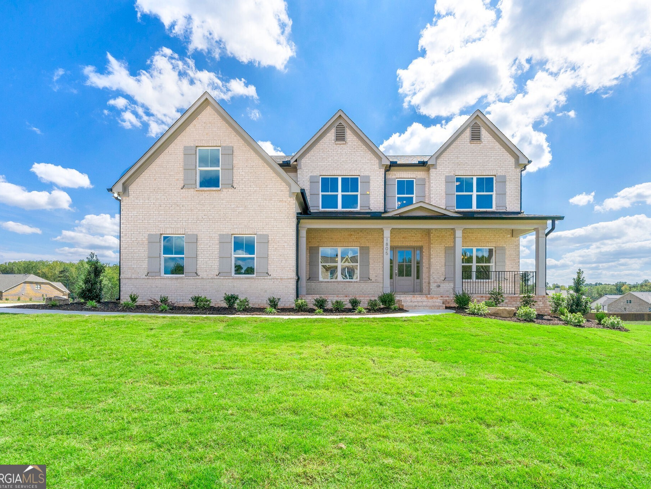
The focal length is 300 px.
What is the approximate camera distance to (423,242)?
15195 millimetres

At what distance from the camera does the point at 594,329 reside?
9675 mm

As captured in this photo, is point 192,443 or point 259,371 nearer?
point 192,443

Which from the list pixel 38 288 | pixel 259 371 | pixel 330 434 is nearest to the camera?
pixel 330 434

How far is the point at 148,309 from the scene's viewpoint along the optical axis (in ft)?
38.0

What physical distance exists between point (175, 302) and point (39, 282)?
2575 inches

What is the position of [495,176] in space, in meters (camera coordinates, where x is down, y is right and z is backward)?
(-3.48, 8.72, -15.15)

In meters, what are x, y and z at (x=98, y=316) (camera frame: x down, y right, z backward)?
(2.17, -6.88, -9.59)

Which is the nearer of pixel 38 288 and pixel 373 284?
pixel 373 284

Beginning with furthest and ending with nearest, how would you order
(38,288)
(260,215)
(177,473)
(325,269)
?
(38,288), (325,269), (260,215), (177,473)

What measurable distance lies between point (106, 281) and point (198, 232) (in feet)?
17.5

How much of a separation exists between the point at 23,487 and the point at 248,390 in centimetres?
218

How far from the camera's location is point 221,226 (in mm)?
12882

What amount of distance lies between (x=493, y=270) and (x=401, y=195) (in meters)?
5.94

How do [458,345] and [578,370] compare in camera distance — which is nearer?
[578,370]

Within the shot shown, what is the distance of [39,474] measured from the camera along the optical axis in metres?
2.83

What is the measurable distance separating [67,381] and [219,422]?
289 centimetres

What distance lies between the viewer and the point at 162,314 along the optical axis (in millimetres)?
10636

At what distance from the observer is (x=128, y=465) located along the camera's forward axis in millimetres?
2823

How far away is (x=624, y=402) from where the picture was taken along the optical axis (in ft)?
13.2

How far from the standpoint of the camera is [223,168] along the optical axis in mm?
12932

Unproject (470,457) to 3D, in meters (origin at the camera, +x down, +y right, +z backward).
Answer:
(2.05, 1.41, -2.88)

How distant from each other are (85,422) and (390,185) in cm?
1464
